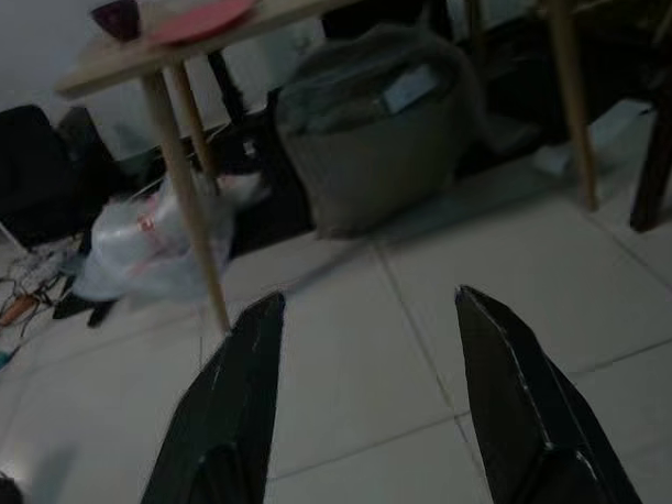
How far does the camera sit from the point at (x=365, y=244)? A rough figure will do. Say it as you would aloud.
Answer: one hundred twenty-four centimetres
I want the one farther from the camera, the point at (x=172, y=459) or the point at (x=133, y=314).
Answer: the point at (x=133, y=314)
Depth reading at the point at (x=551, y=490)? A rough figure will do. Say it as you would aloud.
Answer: seven centimetres
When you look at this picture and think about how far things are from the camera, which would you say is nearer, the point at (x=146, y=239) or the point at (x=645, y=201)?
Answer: the point at (x=645, y=201)
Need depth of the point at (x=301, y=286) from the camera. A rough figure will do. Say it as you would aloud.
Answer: one hundred eighteen centimetres
